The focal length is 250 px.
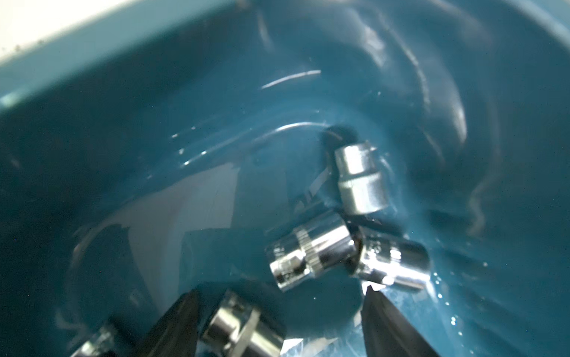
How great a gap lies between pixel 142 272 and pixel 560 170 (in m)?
0.12

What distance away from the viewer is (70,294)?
0.301ft

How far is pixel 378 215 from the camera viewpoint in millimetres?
102

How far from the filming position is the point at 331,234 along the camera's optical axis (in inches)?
3.38

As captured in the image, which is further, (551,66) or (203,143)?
(203,143)

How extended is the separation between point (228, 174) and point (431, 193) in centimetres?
7.5

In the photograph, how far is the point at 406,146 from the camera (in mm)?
87

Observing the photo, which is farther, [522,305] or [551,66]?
[522,305]

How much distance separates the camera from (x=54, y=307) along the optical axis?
9.0cm

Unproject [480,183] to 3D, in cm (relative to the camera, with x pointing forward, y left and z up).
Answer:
(6.9, -5.3, -0.1)

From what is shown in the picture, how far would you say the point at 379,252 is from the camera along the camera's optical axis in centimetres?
8.9

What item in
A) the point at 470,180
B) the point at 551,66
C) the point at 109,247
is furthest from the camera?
the point at 109,247

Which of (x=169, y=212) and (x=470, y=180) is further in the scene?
(x=169, y=212)

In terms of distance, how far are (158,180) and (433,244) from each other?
0.11 m

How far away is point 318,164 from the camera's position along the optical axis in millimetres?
98

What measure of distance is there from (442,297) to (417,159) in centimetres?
5.8

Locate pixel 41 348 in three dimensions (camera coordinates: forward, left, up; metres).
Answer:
(0.086, 0.082, -0.053)

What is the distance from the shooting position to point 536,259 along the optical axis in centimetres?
6.6

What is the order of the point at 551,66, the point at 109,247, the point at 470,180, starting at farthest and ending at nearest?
the point at 109,247 > the point at 470,180 > the point at 551,66

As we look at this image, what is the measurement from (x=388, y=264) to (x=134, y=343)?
9.8 centimetres

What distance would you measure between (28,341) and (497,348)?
0.16 m

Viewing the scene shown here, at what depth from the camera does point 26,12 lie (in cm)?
8.7

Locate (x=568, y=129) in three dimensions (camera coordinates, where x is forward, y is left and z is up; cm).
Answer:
(4.5, -5.0, 0.8)
